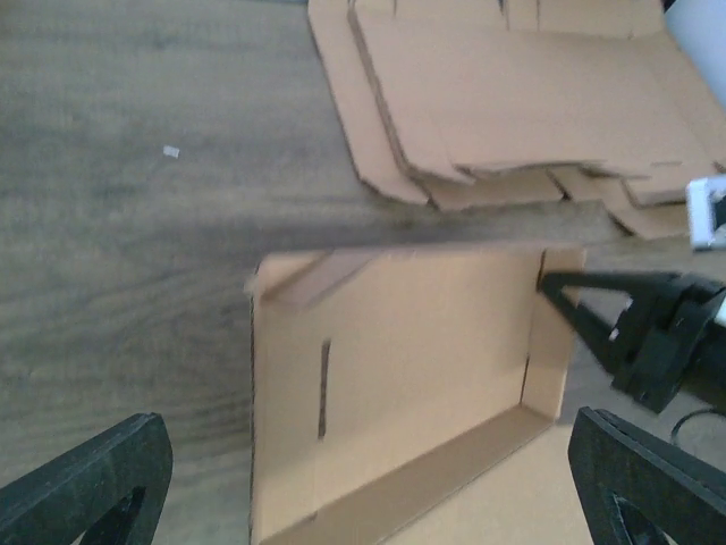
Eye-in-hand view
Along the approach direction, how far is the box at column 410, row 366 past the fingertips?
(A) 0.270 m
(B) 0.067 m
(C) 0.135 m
C
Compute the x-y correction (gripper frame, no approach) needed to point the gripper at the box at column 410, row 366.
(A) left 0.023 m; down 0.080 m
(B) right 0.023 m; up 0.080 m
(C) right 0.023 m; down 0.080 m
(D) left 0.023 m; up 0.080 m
C
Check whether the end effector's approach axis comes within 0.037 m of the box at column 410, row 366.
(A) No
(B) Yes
A
